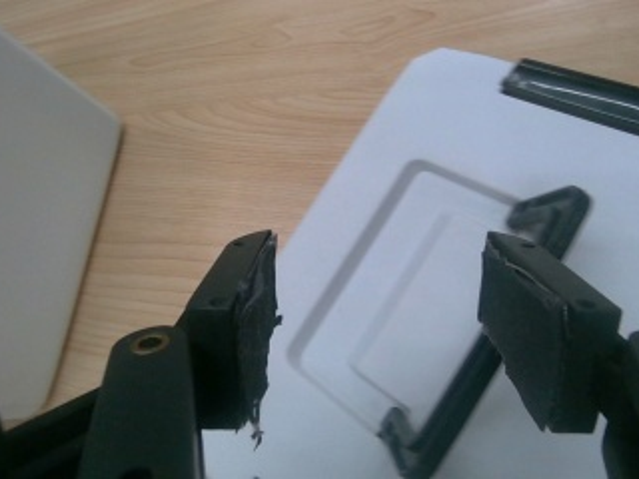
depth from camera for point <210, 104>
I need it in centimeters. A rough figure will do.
32
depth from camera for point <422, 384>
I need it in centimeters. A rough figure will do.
17
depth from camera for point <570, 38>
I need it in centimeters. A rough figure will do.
22
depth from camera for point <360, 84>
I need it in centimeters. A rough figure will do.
27
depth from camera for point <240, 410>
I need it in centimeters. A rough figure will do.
8
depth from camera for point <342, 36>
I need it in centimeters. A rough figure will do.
29
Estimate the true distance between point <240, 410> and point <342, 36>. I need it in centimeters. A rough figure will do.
27
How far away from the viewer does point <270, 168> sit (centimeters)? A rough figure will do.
27
